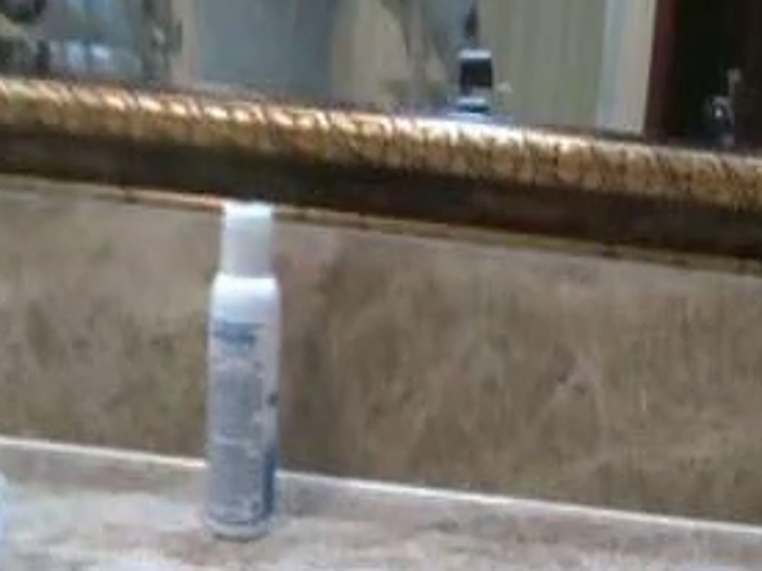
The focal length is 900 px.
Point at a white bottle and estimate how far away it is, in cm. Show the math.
Location: (244, 291)
Opposite edges: (208, 371), (277, 372)
Span in pixels = sqrt((277 - 208)^2 + (372 - 371)^2) = 69 px
Actual span ≈ 3.7 cm
Distance = focal length * actual span / span in pixels = 900 * 3.7 / 69 = 48.3 cm
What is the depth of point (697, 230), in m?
0.553
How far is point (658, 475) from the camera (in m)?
0.581
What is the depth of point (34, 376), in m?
0.582
